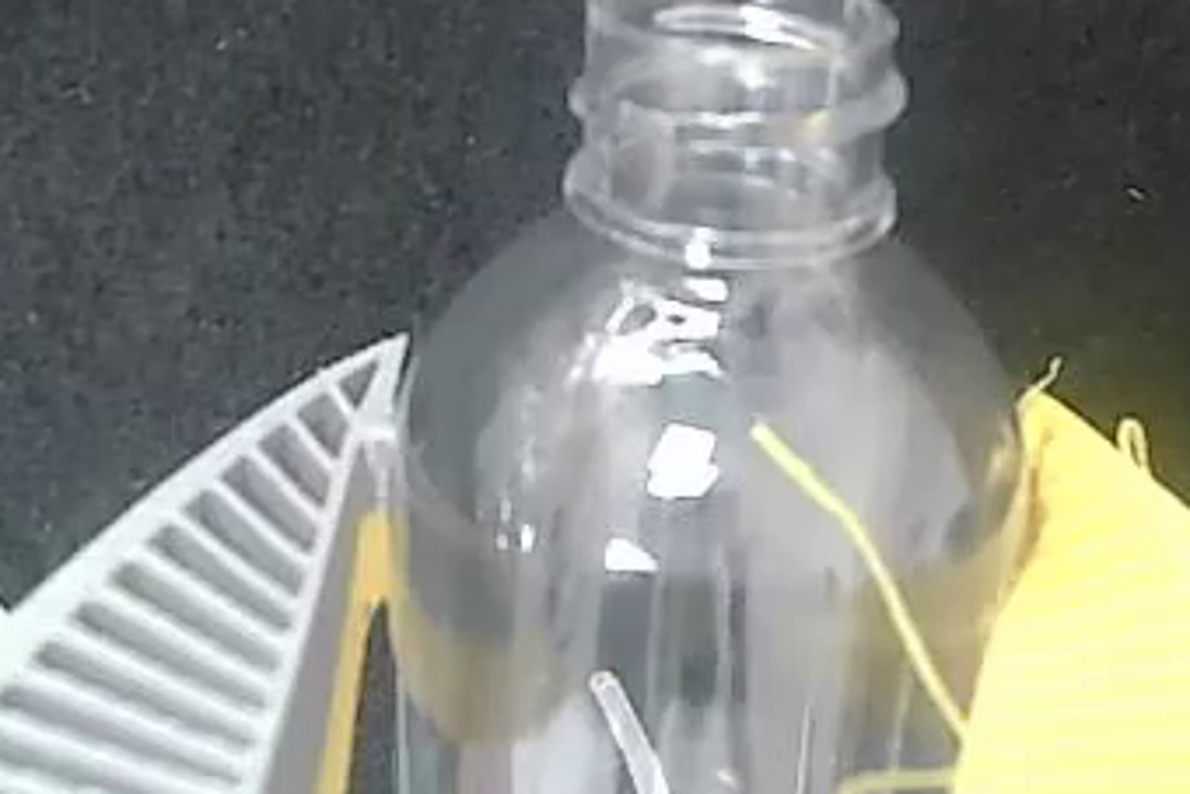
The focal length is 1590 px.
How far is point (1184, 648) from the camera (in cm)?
9.8
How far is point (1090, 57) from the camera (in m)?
0.163
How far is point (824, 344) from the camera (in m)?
0.104
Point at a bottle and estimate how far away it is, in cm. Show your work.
Position in the image: (649, 652)
Opposite edges: (393, 498), (1030, 498)
Apparent span = 1030 − 393 = 637 px
Physical span ≈ 4.4 cm
Depth = focal length × physical span / apparent span = 1590 × 4.4 / 637 = 11.0 cm
